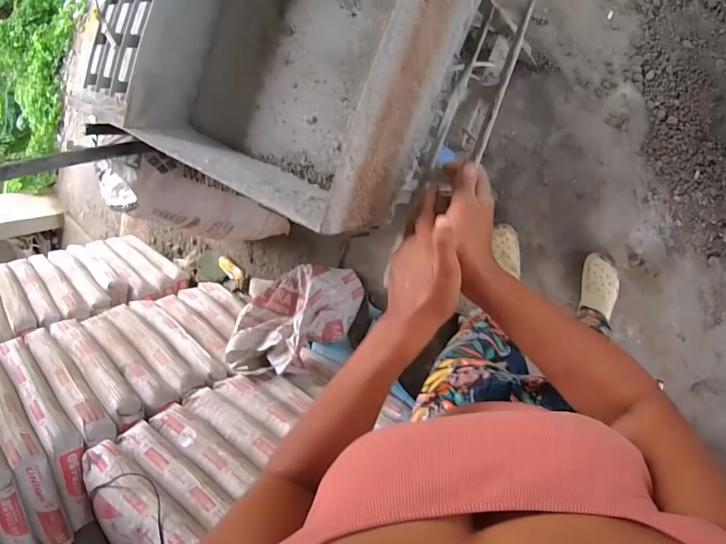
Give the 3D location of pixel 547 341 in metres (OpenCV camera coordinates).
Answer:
(0.166, 0.061, 0.367)

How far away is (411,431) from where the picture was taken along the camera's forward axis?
309mm

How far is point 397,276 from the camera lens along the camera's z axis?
1.413 feet

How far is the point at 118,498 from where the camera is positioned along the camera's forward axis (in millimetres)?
798

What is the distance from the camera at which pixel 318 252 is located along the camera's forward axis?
1.590 meters

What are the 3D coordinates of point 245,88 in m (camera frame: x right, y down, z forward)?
(-0.190, -0.290, 0.634)

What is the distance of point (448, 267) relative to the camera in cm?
38.2

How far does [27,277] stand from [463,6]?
1.754 m

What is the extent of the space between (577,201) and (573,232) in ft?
0.299

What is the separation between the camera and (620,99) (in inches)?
39.64

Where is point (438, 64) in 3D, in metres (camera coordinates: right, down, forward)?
(0.078, -0.234, 0.449)

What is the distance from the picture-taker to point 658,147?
969mm

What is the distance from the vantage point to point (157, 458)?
93.4cm

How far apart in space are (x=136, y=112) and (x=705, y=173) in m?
1.309

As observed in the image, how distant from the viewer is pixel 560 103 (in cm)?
111.8

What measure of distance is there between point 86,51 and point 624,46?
1506mm
